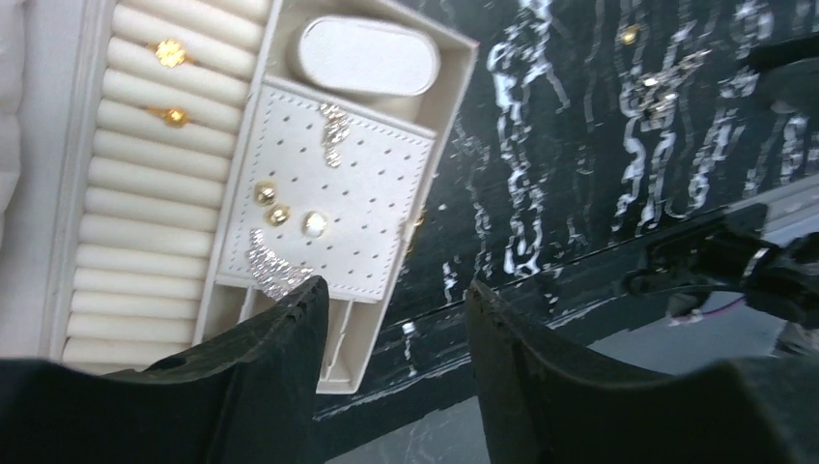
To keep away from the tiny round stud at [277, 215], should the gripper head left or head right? right
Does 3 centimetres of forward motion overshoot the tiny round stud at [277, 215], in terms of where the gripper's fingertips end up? nope
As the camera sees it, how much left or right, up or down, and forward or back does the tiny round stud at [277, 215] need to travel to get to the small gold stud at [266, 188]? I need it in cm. left by 0.4, up by 1.4 and back by 0.6
